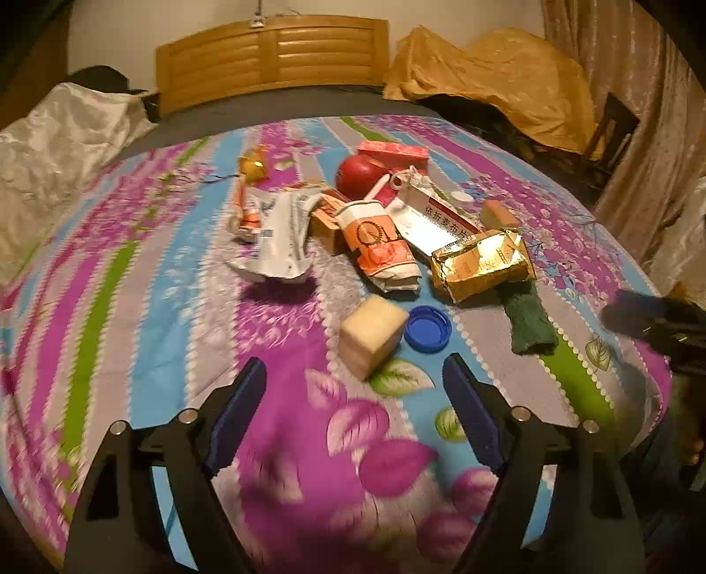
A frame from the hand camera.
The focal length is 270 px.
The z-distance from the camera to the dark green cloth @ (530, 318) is 21 centimetres.
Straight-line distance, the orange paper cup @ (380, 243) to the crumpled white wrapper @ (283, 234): 9 centimetres.
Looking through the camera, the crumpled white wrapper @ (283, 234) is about 24 centimetres away.
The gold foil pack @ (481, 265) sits 22 centimetres from the camera.
